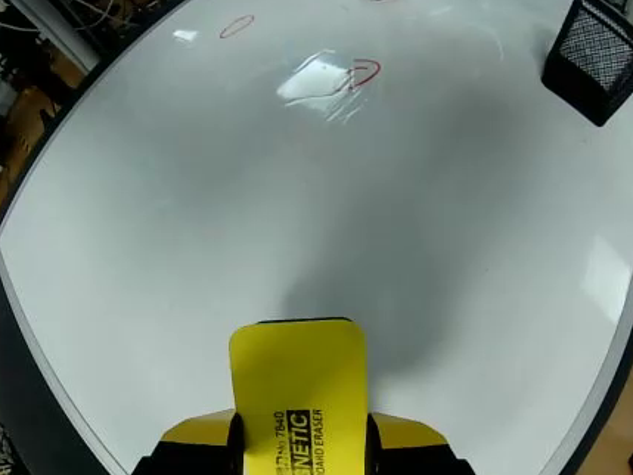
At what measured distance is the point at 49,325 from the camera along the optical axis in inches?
7.50

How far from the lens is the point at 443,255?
16.5 cm

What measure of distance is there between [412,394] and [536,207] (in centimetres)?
14.2

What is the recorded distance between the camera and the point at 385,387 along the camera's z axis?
0.482 feet

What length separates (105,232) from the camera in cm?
20.6

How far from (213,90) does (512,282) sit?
10.28 inches

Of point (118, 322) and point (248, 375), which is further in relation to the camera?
point (118, 322)

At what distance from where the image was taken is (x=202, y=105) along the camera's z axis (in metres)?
0.229

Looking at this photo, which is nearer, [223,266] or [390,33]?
[223,266]

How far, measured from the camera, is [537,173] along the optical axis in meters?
0.173

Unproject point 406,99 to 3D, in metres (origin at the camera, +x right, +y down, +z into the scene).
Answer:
(0.064, -0.101, 0.203)

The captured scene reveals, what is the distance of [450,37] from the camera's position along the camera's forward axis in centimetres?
22.3

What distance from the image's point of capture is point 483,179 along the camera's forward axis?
0.578 feet

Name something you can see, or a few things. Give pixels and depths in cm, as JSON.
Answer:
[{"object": "eraser", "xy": [300, 371], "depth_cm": 9.3}]

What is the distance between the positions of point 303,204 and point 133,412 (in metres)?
0.179

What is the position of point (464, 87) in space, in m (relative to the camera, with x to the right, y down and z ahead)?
(0.113, -0.119, 0.202)

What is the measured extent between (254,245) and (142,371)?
0.113 metres

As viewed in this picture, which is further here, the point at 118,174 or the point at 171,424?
the point at 118,174
